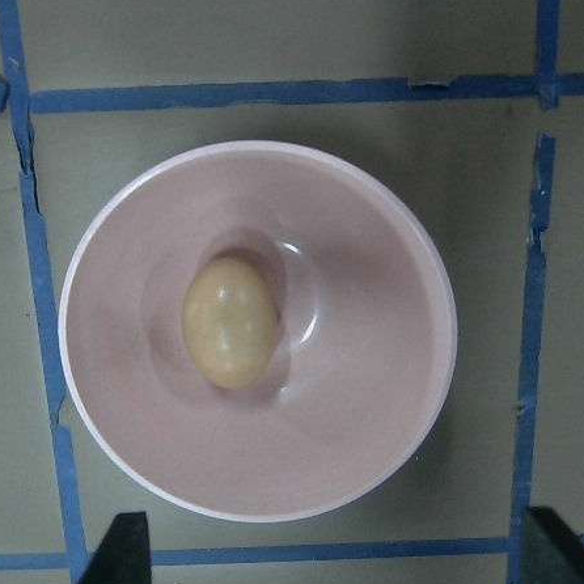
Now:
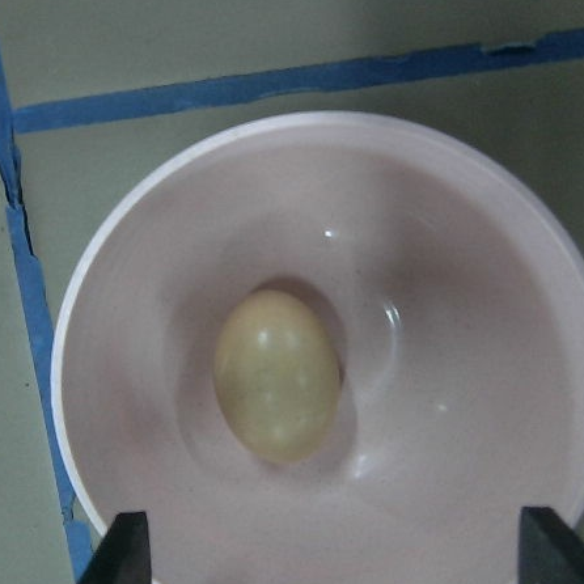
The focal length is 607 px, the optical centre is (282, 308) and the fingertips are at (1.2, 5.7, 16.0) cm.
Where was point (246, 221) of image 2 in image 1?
[213, 205]
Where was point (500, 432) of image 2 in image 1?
[386, 376]
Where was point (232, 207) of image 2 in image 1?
[202, 195]
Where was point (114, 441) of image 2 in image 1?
[100, 364]
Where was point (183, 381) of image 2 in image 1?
[156, 322]
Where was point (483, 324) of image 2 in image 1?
[383, 296]
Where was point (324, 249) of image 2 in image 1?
[272, 230]
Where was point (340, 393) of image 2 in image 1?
[278, 339]
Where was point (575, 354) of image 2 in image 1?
[438, 325]
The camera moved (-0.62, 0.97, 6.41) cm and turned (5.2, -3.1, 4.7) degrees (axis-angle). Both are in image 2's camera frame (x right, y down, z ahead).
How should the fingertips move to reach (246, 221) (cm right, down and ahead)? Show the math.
Same point in image 1: (213, 205)
Lens distortion: small
Without the rotation = (213, 205) rotated by (-5.2, 3.1, -4.7) degrees = (241, 266)
Parallax in y = 266 - 221 = 45 px
Pixels from centre = 266 - 308 = -42 px
Depth = (focal length * move down - pixels from centre * move ahead) / parallax = (607 * 0.97 - (-42) * 6.41) / 45 = (588.79 - (-269.22)) / 45 = 858.01 / 45 = 19.1 cm
Right of the camera = (x - centre x) * depth / focal length = (246 - 282) * 19.1 / 607 = -1.1 cm
Down from the camera = (y - centre y) * depth / focal length = (221 - 308) * 19.1 / 607 = -2.7 cm
Offset = (right, down, depth) - fingertips = (-1.1, -2.7, 19.1) - (1.2, 5.7, 16.0) = (-2.3, -8.4, 3.1) cm
Between the fingers? no
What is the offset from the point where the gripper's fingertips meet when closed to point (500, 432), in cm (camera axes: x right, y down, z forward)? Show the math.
Same point in image 1: (386, 376)
Lens distortion: small
Without the rotation = (386, 376) rotated by (-5.2, 3.1, -4.7) degrees = (430, 423)
Parallax in x = 430 - 500 = -70 px
Pixels from centre = 430 - 282 = 148 px
Depth = (focal length * move right - pixels from centre * move ahead) / parallax = (607 * (-0.62) - 148 * 6.41) / (-70) = (-376.34 - 948.68) / (-70) = -1325.02 / (-70) = 18.9 cm
Right of the camera = (x - centre x) * depth / focal length = (500 - 282) * 18.9 / 607 = 6.8 cm
Down from the camera = (y - centre y) * depth / focal length = (432 - 308) * 18.9 / 607 = 3.9 cm
Offset = (right, down, depth) - fingertips = (6.8, 3.9, 18.9) - (1.2, 5.7, 16.0) = (5.6, -1.8, 2.9) cm
Between the fingers? no
